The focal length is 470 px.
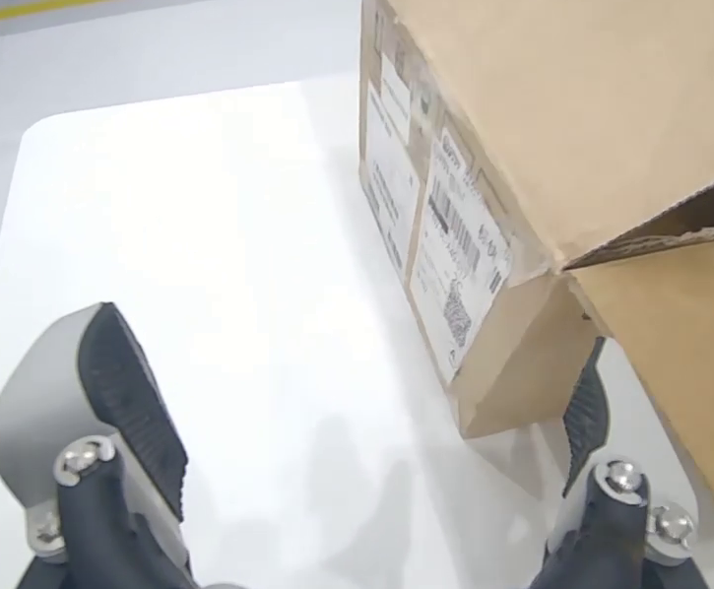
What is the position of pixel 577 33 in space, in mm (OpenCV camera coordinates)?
(81, -96, 173)

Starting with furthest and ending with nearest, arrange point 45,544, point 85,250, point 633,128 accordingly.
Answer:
point 85,250 → point 633,128 → point 45,544

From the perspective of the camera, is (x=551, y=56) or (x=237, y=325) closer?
(x=551, y=56)

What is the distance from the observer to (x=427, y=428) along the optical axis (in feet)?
0.910

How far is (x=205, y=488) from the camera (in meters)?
0.256

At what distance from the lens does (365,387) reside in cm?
29.2

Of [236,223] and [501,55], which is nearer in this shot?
[501,55]

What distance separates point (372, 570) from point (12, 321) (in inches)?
11.25

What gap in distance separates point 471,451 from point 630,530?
206 millimetres

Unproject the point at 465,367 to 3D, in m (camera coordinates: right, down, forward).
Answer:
(0.056, 0.038, 0.242)

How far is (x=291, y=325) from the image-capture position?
12.49 inches

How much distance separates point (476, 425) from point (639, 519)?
0.186m

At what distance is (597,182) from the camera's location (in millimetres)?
151

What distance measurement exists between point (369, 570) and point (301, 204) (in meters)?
0.264

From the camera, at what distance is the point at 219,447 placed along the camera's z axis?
26.9 centimetres

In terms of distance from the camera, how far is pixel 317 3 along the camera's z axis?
71.62 inches

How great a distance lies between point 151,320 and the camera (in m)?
0.317

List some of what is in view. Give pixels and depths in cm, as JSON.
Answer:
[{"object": "printed label", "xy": [446, 230], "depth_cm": 22.9}, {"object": "box", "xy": [532, 87], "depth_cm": 17.6}]
